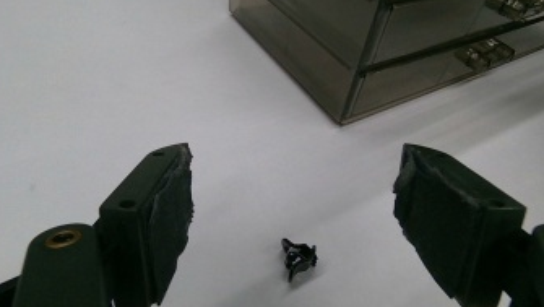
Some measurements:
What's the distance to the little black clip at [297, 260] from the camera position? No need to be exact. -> The distance from the camera to the little black clip at [297, 260] is 0.13 m.
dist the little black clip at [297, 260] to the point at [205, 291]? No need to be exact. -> The straight-line distance between the little black clip at [297, 260] and the point at [205, 291] is 0.04 m.
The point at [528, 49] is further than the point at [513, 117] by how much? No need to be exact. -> Relative to the point at [513, 117], the point at [528, 49] is further back by 0.05 m.
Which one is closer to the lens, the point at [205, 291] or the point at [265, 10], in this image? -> Between the point at [205, 291] and the point at [265, 10], the one closer to the camera is the point at [205, 291].
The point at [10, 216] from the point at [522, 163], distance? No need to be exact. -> The real-world distance between the point at [10, 216] and the point at [522, 163] is approximately 0.25 m.
